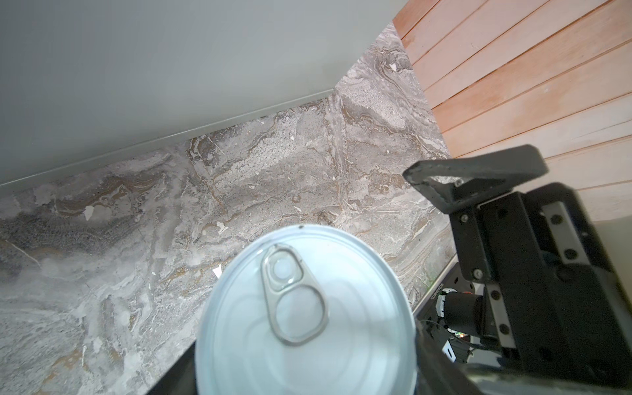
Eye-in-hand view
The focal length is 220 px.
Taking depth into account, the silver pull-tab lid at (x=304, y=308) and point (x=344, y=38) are 9.9 in apart.
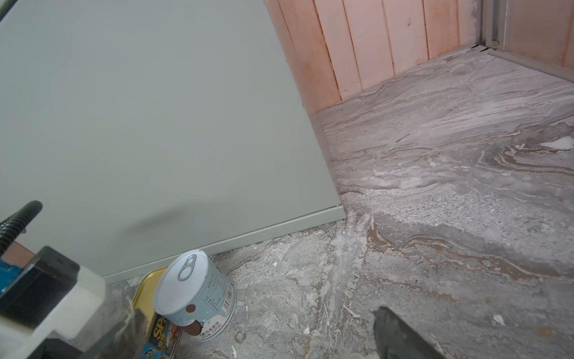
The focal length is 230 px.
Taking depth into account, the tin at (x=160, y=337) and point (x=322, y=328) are 7.1 in apart.
